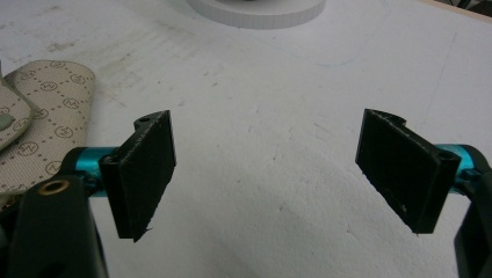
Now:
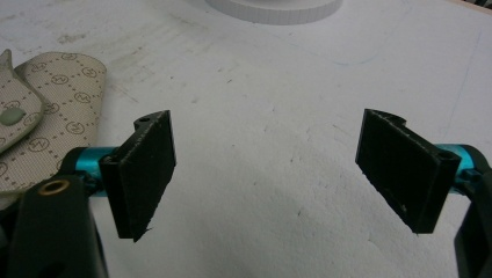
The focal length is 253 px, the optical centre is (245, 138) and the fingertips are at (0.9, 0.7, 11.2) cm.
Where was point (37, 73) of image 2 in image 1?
[26, 81]
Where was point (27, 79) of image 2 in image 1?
[16, 86]
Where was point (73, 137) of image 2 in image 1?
[62, 141]
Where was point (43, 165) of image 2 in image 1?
[32, 168]
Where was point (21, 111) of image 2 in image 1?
[10, 117]
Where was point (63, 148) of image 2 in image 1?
[52, 152]
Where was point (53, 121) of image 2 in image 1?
[42, 125]
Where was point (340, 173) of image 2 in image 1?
[320, 168]
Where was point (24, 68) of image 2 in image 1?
[14, 76]
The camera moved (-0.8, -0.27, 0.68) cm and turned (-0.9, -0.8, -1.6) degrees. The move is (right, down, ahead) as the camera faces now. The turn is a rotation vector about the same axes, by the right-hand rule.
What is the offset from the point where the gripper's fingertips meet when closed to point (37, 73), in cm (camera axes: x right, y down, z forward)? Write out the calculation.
Same point in image 1: (26, 81)
Lens distortion: small
Corrected for the turn = (26, 81) rotated by (0.9, 0.8, 1.6) degrees = (33, 72)
Parallax in x = 33 - 37 = -4 px, too small to triangulate
Estimated depth ≈ 15.0 cm
Right of the camera ≈ -12.5 cm
Down from the camera ≈ -3.9 cm
From the fingertips = (right, down, depth) - fingertips = (-12.5, -3.9, 15.0) - (0.9, 0.7, 11.2) = (-13.4, -4.6, 3.8) cm
Is that point where the fingertips would close? no
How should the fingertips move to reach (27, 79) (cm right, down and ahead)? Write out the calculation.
Same point in image 1: (16, 86)
Lens distortion: small
Corrected for the turn = (16, 86) rotated by (0.9, 0.8, 1.6) degrees = (23, 76)
Parallax in x = 23 - 27 = -4 px, too small to triangulate
Estimated depth ≈ 14.8 cm
Right of the camera ≈ -12.9 cm
Down from the camera ≈ -3.5 cm
From the fingertips = (right, down, depth) - fingertips = (-12.9, -3.5, 14.8) - (0.9, 0.7, 11.2) = (-13.8, -4.2, 3.6) cm
Is that point where the fingertips would close? no
